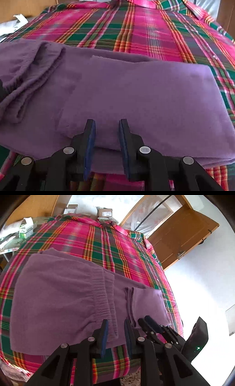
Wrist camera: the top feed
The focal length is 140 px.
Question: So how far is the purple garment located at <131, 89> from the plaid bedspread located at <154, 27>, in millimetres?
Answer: approximately 269 mm

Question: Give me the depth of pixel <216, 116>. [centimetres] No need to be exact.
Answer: approximately 13 cm

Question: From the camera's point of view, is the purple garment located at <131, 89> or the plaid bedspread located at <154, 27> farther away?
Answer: the plaid bedspread

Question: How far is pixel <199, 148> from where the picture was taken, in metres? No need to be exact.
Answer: approximately 0.11 m

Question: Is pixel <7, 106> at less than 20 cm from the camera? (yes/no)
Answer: yes

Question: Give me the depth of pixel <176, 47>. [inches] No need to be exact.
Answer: approximately 10 in

